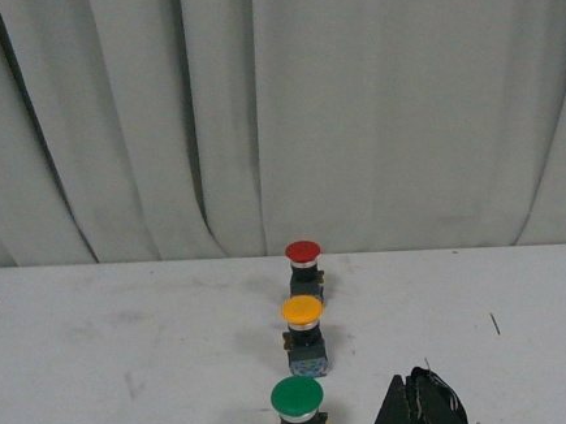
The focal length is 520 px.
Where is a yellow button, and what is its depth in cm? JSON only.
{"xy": [303, 308], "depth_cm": 46.9}
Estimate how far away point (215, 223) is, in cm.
65.0
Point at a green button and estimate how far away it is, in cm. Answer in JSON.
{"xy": [298, 396], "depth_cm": 37.9}
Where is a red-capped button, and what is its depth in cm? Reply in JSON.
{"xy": [301, 252], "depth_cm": 55.8}
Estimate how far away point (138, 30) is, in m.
0.501
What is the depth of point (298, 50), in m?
0.519
